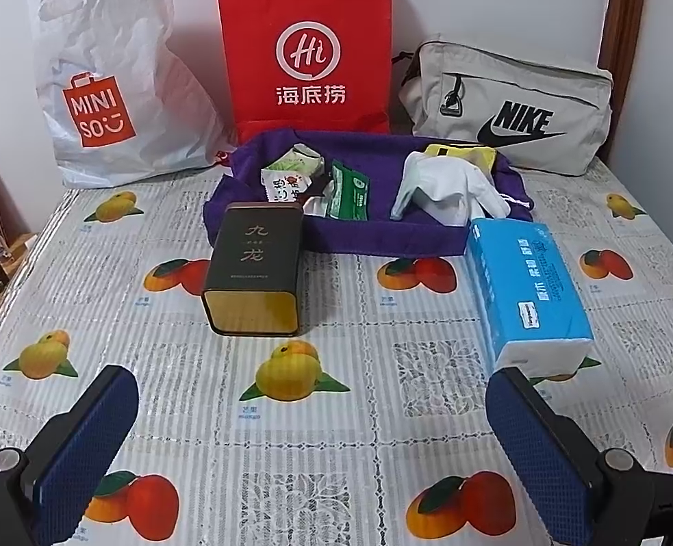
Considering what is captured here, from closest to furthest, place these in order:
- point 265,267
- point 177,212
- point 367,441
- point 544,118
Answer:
point 367,441 → point 265,267 → point 177,212 → point 544,118

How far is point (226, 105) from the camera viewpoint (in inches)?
24.76

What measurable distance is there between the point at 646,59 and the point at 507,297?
657mm

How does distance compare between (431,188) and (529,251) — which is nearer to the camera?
(529,251)

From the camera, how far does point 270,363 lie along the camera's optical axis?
0.353 meters

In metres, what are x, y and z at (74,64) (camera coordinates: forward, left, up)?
(0.384, 0.310, 0.246)

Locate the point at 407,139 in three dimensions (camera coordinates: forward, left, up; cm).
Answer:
(57.3, -10.3, 18.9)

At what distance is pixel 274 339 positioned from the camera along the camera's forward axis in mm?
373

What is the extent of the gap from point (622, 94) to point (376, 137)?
557 mm

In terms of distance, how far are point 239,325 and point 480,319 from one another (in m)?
0.224

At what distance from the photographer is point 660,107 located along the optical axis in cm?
56.5

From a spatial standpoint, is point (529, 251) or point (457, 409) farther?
point (529, 251)

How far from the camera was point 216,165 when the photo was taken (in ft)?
1.893

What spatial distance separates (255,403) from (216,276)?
110mm

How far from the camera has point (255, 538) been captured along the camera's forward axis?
24.6cm

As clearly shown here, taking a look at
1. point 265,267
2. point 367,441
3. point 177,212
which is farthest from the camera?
point 177,212

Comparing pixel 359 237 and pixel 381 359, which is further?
pixel 359 237

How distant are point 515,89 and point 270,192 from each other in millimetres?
388

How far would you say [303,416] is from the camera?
318 mm

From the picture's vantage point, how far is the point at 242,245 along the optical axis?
36.5cm

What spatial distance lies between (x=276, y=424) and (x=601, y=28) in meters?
0.884

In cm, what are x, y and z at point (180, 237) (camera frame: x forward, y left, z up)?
(46.6, 18.2, 4.0)

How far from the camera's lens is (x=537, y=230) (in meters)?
0.394
